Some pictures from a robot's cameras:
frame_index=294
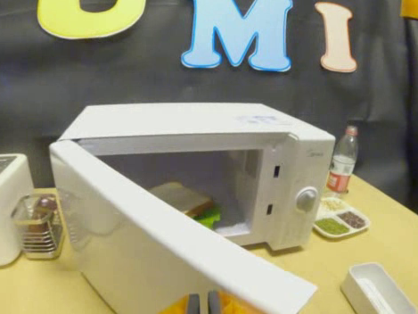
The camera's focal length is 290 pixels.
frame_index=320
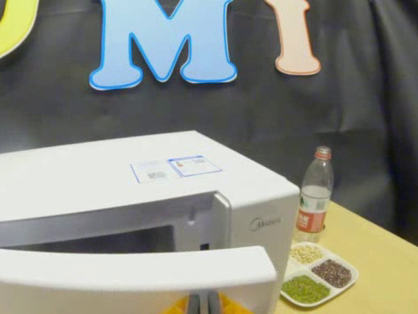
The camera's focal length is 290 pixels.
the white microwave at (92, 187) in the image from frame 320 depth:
25.7 cm
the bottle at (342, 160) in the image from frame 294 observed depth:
71.5 cm
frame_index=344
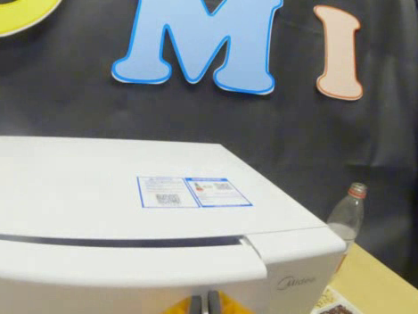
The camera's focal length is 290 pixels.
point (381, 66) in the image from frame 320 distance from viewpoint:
84.0 cm
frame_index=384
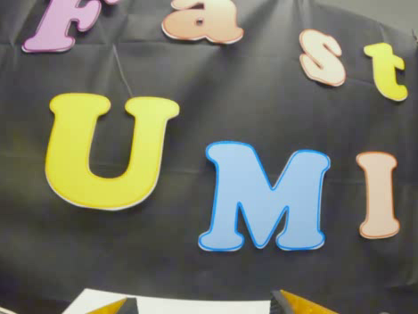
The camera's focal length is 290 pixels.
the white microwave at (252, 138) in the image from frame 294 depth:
44.2 cm
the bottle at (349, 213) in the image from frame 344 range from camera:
43.9 cm
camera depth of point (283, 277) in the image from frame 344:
16.9 cm
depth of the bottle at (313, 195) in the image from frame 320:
53.9 cm
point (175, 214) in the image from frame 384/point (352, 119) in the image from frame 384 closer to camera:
Point (175, 214) in the image from frame 384
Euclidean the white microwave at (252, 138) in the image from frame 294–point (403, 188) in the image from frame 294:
102.9 cm
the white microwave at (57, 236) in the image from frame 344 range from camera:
14.8 cm
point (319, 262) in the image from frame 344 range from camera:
17.6 cm
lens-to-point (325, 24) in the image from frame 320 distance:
78.9 cm
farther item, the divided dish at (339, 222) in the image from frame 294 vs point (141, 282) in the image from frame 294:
The divided dish at (339, 222) in the image from frame 294
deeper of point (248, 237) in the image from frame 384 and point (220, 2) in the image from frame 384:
Point (220, 2) in the image from frame 384
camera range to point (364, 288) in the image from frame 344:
46.1 cm
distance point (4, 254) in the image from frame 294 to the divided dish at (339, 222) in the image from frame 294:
74.2 cm
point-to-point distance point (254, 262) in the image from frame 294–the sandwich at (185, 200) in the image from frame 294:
40.8 cm
